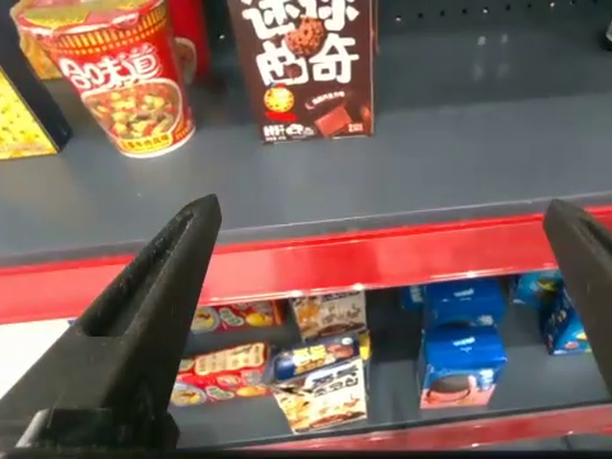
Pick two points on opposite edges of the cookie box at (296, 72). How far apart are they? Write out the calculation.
Physical span ≈ 8.9 cm
Edge pixels: (244, 72), (372, 72)
Span in the image = 372 - 244 = 128 px
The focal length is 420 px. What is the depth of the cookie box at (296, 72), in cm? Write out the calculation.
Distance from the camera = focal length × physical span / span in the image = 420 × 8.9 / 128 = 29.2 cm
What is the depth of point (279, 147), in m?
0.333
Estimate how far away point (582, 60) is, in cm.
40.3
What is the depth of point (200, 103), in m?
0.386
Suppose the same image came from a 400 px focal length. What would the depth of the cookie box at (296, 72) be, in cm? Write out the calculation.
Distance from the camera = focal length × physical span / span in the image = 400 × 8.9 / 128 = 27.8 cm
